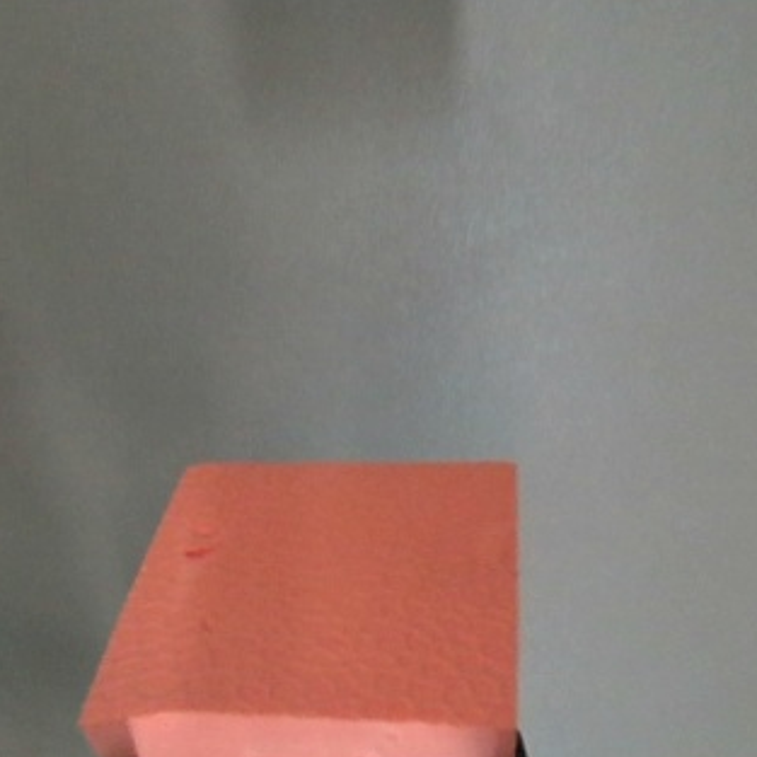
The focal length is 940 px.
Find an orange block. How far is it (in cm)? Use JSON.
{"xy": [308, 680], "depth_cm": 12.6}
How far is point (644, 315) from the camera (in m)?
0.327
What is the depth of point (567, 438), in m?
0.364
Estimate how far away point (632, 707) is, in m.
0.469
